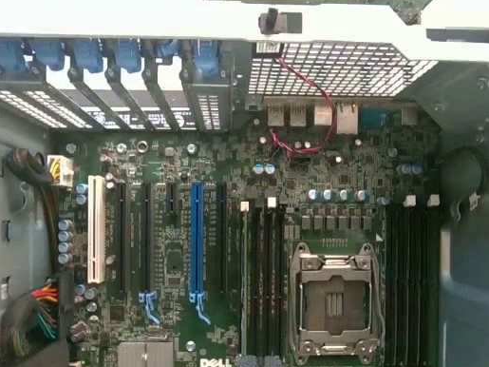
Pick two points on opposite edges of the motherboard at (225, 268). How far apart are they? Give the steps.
Physical span ≈ 30.9 cm
Endpoints: (75, 271), (435, 266)
Apparent span = √((435 − 75)² + (271 − 266)²) = 360 px
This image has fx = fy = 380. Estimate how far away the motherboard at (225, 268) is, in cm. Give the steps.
Depth = focal length × physical span / apparent span = 380 × 30.9 / 360 = 32.6 cm
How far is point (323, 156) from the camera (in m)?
0.322
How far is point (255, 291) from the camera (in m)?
0.317
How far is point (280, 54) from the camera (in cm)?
18.9
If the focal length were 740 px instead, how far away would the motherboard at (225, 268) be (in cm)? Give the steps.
Depth = focal length × physical span / apparent span = 740 × 30.9 / 360 = 63.5 cm
